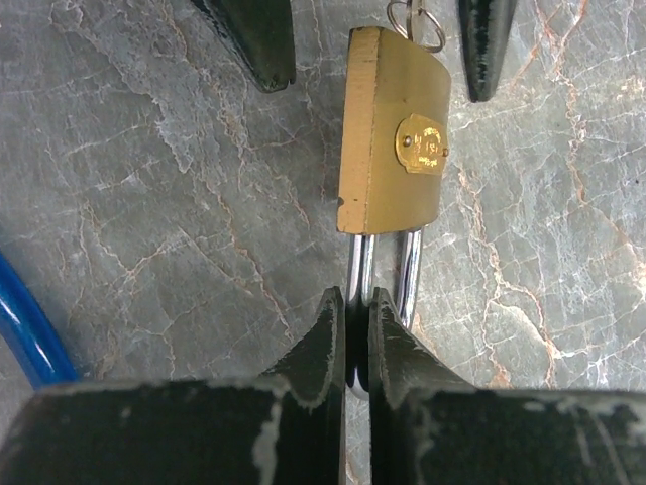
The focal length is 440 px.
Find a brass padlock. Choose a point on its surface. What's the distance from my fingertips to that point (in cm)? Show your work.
Where the fingertips would meet: pixel (359, 298), depth ≈ 14.9 cm
Brass padlock: pixel (395, 151), depth ≈ 11.5 cm
Ahead = object depth - fingertip depth = 11.5 - 14.9 = -3.4 cm
Right of the fingertips ≈ 1.0 cm
Down from the fingertips ≈ -4.3 cm
Total distance = √(ahead² + right² + down²) = √((-3.4)² + 1.0² + (-4.3)²) = 5.6 cm
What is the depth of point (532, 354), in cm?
18.4
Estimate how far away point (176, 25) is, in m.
0.15
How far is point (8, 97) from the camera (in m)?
0.15
